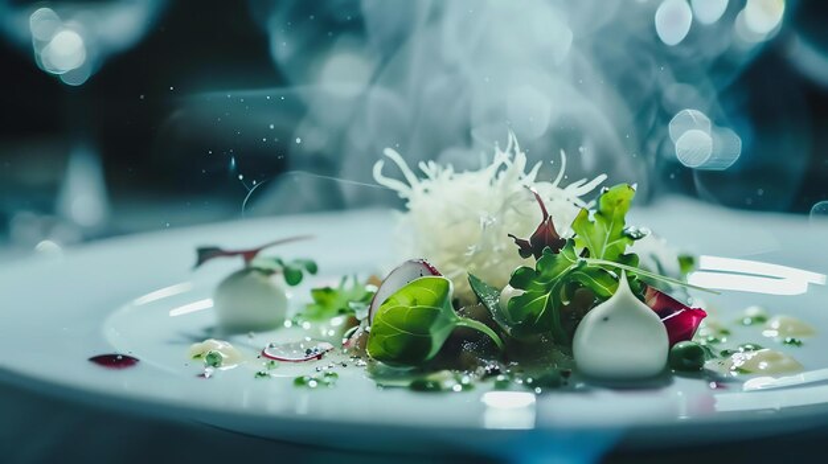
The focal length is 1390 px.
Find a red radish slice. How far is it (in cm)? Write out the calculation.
Position in the image: (296, 350)
Endpoints: (262, 353), (332, 348)
Size in pixels = sqrt((332 - 262)^2 + (353 - 348)^2) = 70 px
Physical size ≈ 1.9 cm
Depth = focal length * physical size / size in pixels = 1390 * 1.9 / 70 = 37.7 cm
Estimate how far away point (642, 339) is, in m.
0.328
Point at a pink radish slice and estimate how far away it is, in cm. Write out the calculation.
Position in the image: (400, 282)
Endpoints: (368, 309), (425, 261)
Size in pixels = sqrt((425 - 368)^2 + (309 - 261)^2) = 75 px
Physical size ≈ 2.0 cm
Depth = focal length * physical size / size in pixels = 1390 * 2.0 / 75 = 37.1 cm
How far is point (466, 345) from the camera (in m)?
0.353
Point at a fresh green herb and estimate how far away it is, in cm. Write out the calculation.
Position in the image: (576, 271)
Endpoints: (507, 329), (634, 194)
Size in pixels = sqrt((634 - 507)^2 + (329 - 194)^2) = 185 px
Physical size ≈ 4.6 cm
Depth = focal length * physical size / size in pixels = 1390 * 4.6 / 185 = 34.6 cm
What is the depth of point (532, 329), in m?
0.347
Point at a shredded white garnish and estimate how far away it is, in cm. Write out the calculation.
Position in the image: (479, 213)
Endpoints: (400, 224), (606, 176)
Size in pixels = sqrt((606 - 400)^2 + (224 - 176)^2) = 212 px
Physical size ≈ 6.2 cm
Depth = focal length * physical size / size in pixels = 1390 * 6.2 / 212 = 40.7 cm
